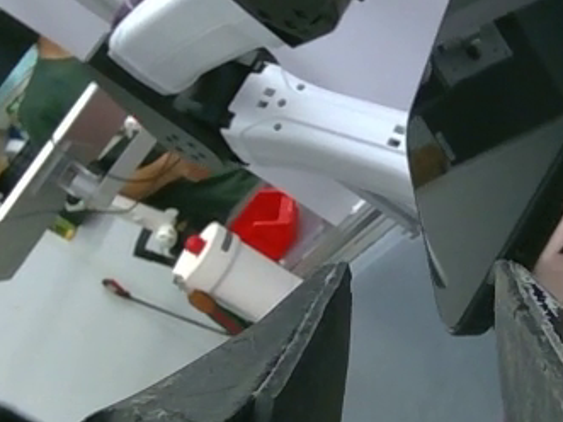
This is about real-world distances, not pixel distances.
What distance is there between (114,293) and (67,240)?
28.2 centimetres

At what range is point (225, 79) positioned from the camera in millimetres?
526

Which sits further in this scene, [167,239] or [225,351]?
[167,239]

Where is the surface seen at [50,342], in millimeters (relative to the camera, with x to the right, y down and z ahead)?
(-809, 472, 2873)

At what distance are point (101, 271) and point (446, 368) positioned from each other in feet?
8.73

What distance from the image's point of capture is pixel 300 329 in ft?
0.34

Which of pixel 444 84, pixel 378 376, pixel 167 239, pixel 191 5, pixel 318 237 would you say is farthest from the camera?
pixel 167 239

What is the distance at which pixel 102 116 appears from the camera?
1208 mm

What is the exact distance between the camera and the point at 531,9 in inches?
5.21

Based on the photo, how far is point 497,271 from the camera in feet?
0.44

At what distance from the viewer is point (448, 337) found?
664 millimetres

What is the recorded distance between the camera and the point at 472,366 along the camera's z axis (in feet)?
2.00

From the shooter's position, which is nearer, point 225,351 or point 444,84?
point 225,351

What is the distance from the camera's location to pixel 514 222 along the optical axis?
139mm

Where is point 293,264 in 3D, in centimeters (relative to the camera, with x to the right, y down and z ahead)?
(2.4, 8.7, 123.0)

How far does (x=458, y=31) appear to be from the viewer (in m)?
0.17

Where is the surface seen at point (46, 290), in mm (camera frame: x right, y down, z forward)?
(-854, 293, 2985)

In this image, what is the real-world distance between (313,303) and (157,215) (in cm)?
163.0

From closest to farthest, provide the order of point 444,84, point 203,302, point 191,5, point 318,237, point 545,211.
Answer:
point 545,211, point 444,84, point 191,5, point 203,302, point 318,237

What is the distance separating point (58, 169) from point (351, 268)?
1.708ft

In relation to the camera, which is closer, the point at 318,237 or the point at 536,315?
the point at 536,315

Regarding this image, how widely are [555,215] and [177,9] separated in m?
0.32

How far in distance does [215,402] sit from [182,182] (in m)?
1.61
